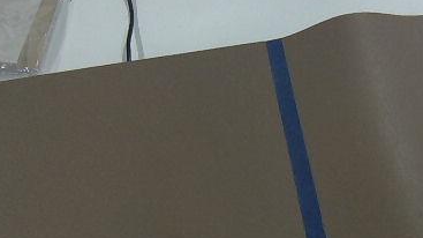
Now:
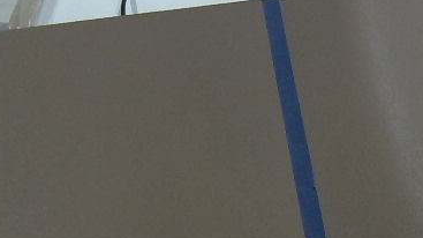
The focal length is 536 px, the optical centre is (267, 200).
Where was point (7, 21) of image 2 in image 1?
[16, 61]
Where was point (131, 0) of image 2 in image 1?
[137, 37]
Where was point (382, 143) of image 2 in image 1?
[387, 183]
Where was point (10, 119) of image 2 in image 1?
[24, 168]
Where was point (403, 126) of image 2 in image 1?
[408, 165]
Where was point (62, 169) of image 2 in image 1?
[76, 217]
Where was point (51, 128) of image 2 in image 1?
[64, 176]
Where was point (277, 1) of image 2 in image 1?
[280, 43]
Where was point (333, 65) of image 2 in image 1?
[337, 105]
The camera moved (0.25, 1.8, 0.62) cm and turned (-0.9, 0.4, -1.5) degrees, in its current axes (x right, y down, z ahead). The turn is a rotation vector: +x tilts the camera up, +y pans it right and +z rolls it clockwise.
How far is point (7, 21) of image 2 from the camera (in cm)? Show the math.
In image 1: (16, 61)
Lens distortion: small
Without the rotation = (16, 61) rotated by (0.9, -0.4, 1.5) degrees = (14, 45)
Disparity in y = 45 - 21 = 24 px
Pixels from centre = 45 - 200 = -155 px
Depth = (focal length × move down - pixels from centre × move ahead) / disparity = (536 × 1.8 - (-155) × 0.62) / 24 = (964.8 - (-96.1)) / 24 = 1060.9 / 24 = 44.2 cm
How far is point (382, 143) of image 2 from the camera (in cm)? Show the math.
In image 1: (387, 183)
Lens distortion: small
Without the rotation = (387, 183) rotated by (0.9, -0.4, 1.5) degrees = (384, 178)
Disparity in y = 178 - 143 = 35 px
Pixels from centre = 178 - 200 = -22 px
Depth = (focal length × move down - pixels from centre × move ahead) / disparity = (536 × 1.8 - (-22) × 0.62) / 35 = (964.8 - (-13.64)) / 35 = 978.44 / 35 = 28.0 cm
